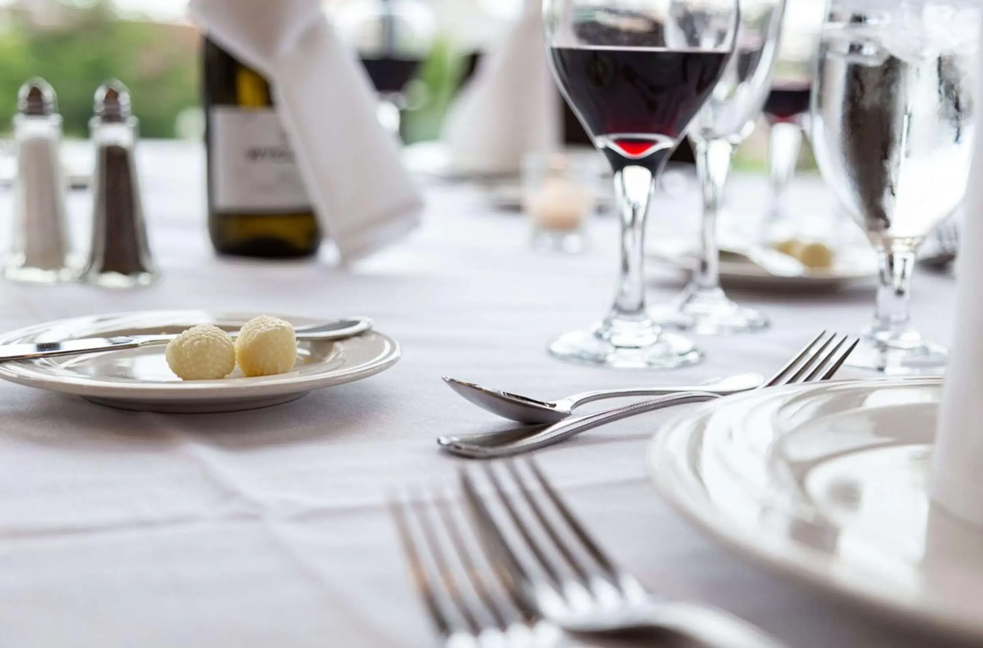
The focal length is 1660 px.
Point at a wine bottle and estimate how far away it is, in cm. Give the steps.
Location: (252, 167)
Endpoints: (207, 37), (275, 255)
Size in pixels = sqrt((275 - 207)^2 + (255 - 37)^2) = 228 px
Real size: about 14.6 cm
Distance = focal length * real size / size in pixels = 1660 * 14.6 / 228 = 106.3 cm
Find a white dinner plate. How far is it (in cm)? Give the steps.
Location: (761, 279)
Endpoints: (649, 255), (875, 275)
Size in pixels = sqrt((875 - 649)^2 + (275 - 255)^2) = 227 px
Real size: about 13.7 cm
Distance = focal length * real size / size in pixels = 1660 * 13.7 / 227 = 100.2 cm
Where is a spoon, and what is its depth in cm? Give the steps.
Location: (570, 402)
Endpoints: (455, 391), (762, 382)
Size in pixels = sqrt((762 - 455)^2 + (391 - 382)^2) = 307 px
Real size: about 13.0 cm
Distance = focal length * real size / size in pixels = 1660 * 13.0 / 307 = 70.3 cm
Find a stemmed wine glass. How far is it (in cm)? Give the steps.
Location: (784, 137)
Endpoints: (773, 238), (794, 61)
Size in pixels = sqrt((794 - 773)^2 + (238 - 61)^2) = 178 px
Real size: about 13.9 cm
Distance = focal length * real size / size in pixels = 1660 * 13.9 / 178 = 129.6 cm
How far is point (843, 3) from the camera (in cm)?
80.5
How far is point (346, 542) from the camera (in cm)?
61.0
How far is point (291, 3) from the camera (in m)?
1.023
